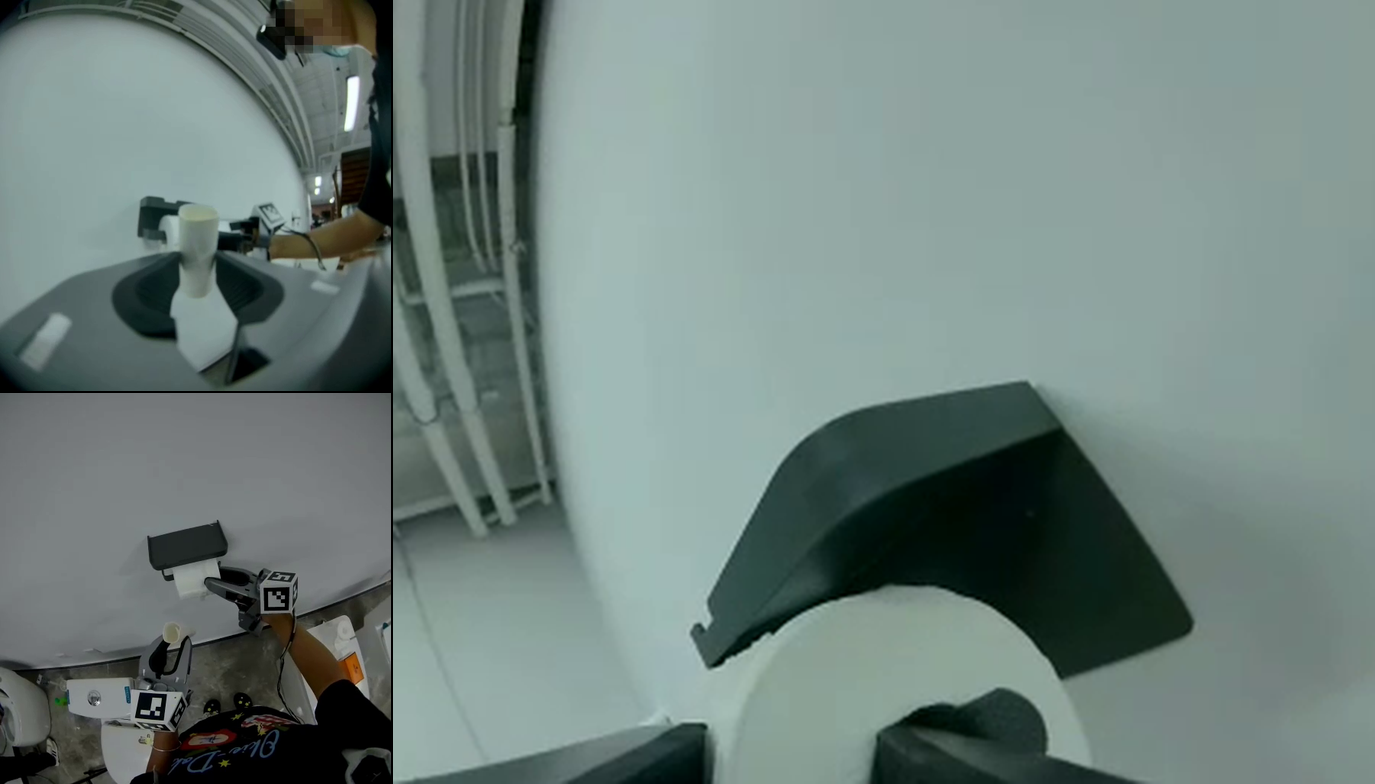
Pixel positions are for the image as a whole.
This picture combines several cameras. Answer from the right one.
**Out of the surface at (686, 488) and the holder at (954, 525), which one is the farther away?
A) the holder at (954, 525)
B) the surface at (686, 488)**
B

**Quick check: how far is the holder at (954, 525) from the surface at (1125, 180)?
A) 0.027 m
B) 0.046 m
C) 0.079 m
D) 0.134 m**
D

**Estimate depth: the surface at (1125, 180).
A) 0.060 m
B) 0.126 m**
B

